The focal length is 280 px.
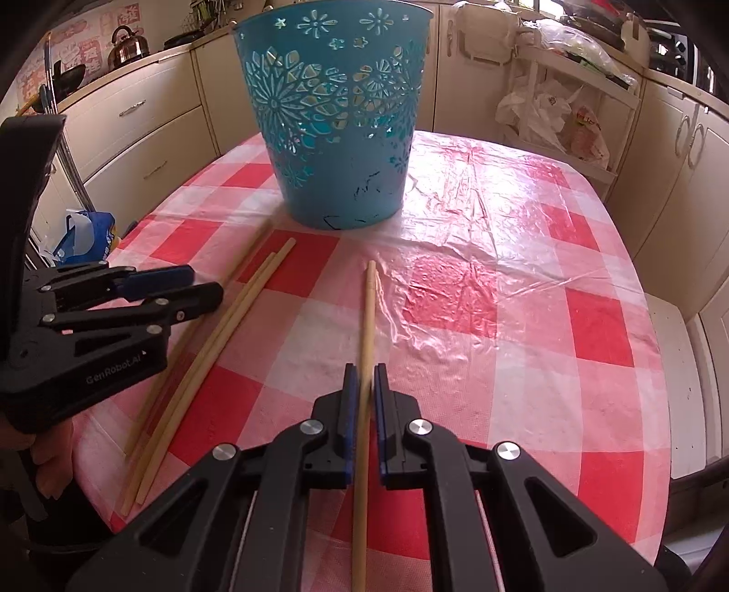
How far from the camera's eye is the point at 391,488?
0.06 metres

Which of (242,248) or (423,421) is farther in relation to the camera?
(242,248)

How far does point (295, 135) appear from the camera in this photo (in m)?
0.14

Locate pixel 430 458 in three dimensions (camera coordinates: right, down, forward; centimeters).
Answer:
(1.7, 4.0, 6.4)

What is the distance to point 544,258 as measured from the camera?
0.18 metres

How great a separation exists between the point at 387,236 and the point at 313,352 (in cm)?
10.0

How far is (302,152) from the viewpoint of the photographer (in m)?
0.15

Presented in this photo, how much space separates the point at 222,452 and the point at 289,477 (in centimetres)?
2.1

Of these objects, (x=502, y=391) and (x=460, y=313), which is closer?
(x=502, y=391)

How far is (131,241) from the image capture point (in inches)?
8.34

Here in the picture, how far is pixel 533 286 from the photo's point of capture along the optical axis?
0.534 feet

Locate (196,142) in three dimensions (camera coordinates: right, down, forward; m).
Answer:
(-0.859, -0.821, 1.043)

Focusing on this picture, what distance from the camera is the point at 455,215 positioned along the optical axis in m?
0.21

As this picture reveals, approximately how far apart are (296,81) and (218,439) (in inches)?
7.30

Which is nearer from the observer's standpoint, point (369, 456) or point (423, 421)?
point (423, 421)

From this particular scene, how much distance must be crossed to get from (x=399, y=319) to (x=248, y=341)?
0.09 m

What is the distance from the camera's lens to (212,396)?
0.409ft

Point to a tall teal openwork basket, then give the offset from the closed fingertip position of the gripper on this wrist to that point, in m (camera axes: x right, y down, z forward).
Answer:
[337, 137], offset (-0.018, -0.133, 0.011)
